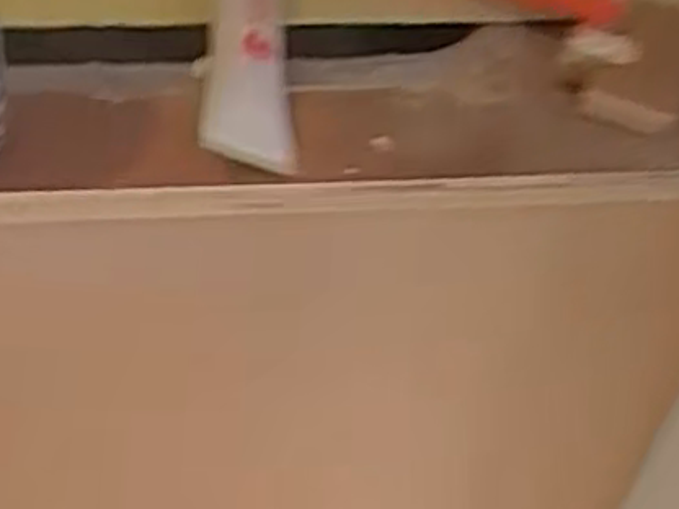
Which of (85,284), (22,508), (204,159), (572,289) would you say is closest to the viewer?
(204,159)

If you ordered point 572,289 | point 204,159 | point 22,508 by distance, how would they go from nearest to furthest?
point 204,159 → point 572,289 → point 22,508

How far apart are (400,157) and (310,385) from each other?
191 millimetres

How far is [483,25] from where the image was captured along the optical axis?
0.625 m

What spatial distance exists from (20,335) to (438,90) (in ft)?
0.869

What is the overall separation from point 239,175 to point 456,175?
105 millimetres

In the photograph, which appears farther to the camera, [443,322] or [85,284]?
[443,322]

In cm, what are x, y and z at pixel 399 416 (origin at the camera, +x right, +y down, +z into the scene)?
(3.7, 10.2, 70.4)

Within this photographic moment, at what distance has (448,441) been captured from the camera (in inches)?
28.67

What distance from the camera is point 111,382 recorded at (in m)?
0.647

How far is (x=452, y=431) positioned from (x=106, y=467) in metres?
0.226

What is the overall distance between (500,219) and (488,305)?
3.18 inches

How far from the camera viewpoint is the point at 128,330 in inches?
23.91

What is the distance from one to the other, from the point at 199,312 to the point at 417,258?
12.2 centimetres

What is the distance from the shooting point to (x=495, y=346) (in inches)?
25.96

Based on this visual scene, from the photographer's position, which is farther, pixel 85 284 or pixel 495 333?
pixel 495 333

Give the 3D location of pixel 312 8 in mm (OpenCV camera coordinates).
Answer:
(-15, -138, 612)

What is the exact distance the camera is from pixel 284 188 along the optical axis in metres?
0.524

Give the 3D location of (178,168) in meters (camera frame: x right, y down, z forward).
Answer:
(-0.075, -0.040, 0.508)

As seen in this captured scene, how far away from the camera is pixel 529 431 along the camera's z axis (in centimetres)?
72.7

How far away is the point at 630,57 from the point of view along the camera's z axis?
58.1cm

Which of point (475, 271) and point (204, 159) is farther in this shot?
point (475, 271)

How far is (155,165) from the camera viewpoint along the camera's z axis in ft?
1.666
